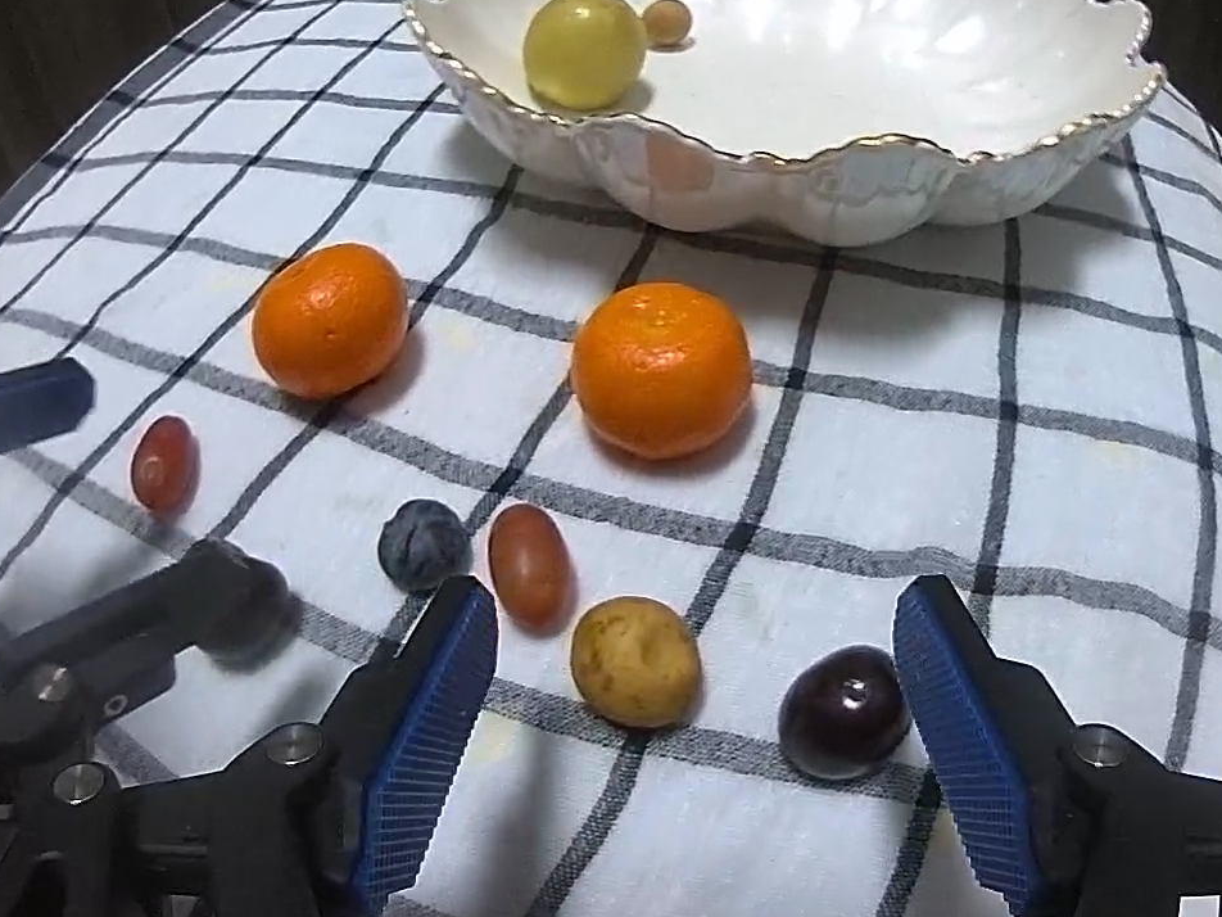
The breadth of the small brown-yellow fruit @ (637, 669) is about 0.025 m.
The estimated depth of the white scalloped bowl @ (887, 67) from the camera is 0.339 m.
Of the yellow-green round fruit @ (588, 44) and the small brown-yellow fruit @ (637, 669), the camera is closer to the small brown-yellow fruit.
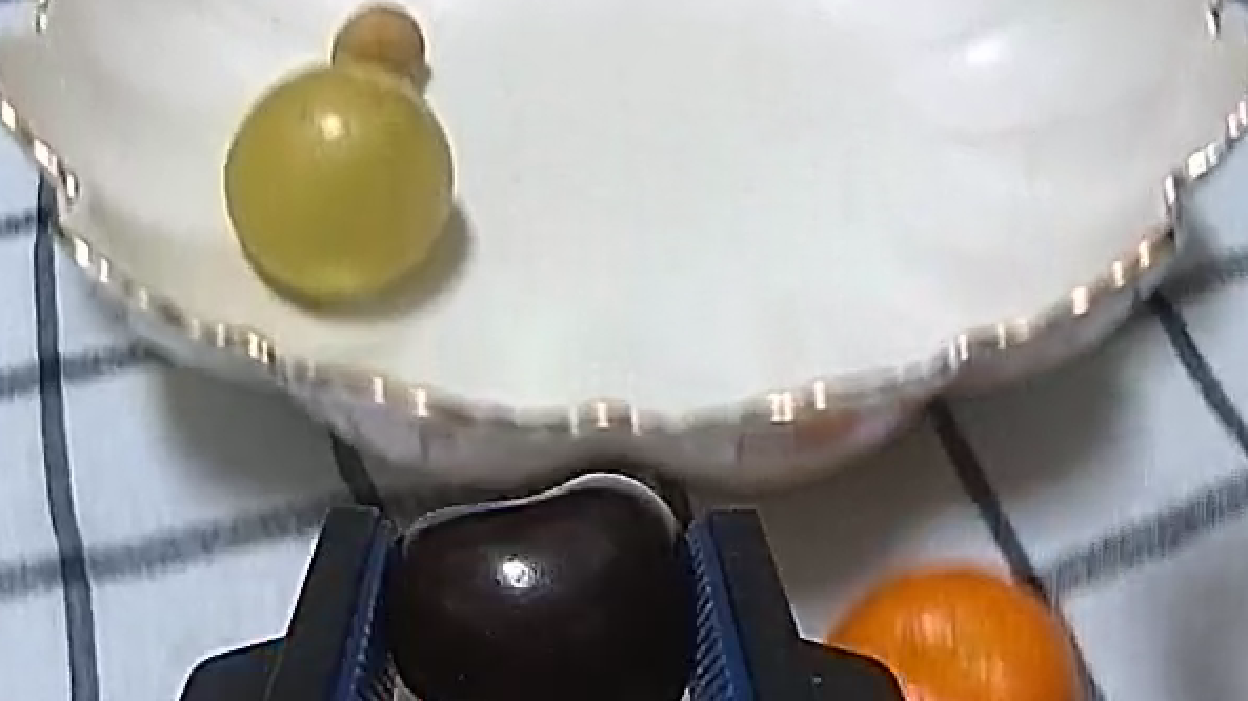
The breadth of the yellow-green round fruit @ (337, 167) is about 0.046 m.
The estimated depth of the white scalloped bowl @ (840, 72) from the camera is 0.330 m.
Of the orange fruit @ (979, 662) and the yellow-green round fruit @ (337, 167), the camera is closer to the orange fruit.
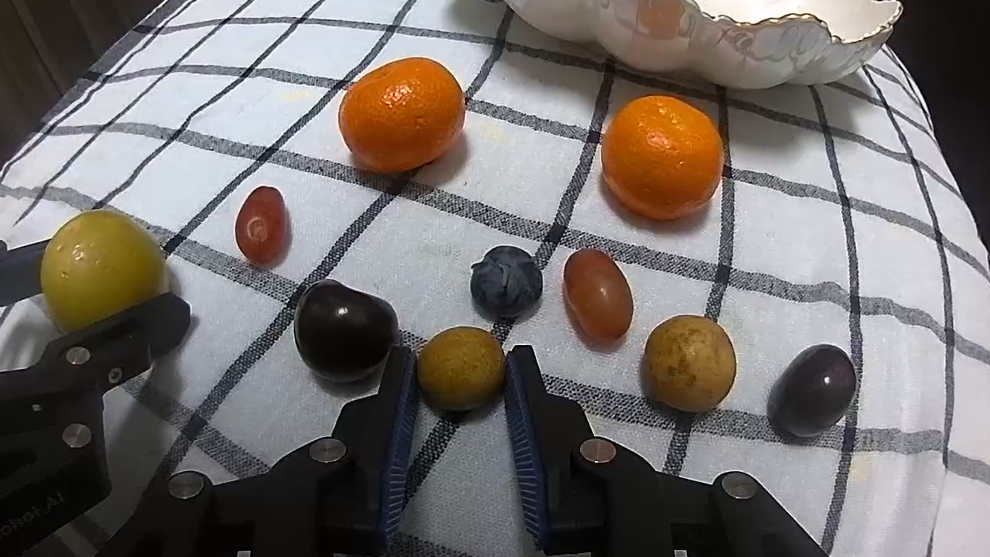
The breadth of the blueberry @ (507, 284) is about 0.021 m.
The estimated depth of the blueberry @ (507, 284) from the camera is 0.133 m.
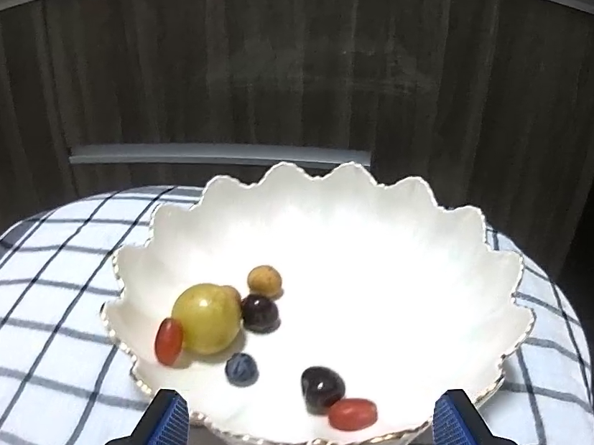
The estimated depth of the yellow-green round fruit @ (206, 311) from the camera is 0.280 m.
